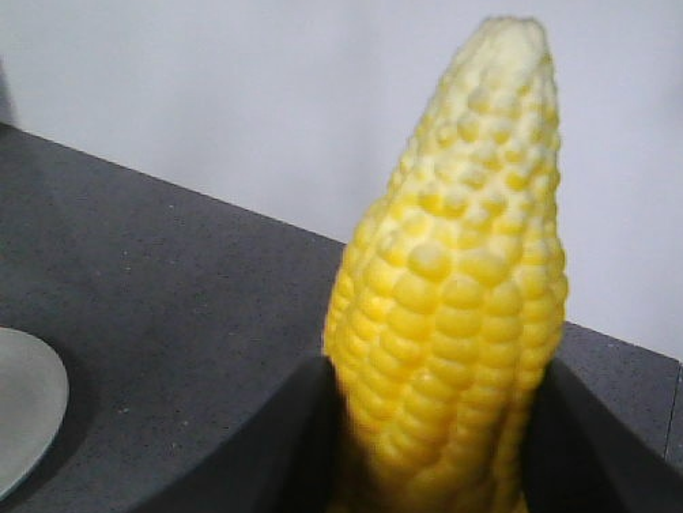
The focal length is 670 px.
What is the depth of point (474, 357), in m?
0.097
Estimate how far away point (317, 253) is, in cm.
70.4
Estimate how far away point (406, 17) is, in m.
0.537
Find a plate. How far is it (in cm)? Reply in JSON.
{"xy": [34, 388], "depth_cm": 55.1}
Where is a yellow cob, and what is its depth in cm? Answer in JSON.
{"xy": [442, 334], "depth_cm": 9.6}
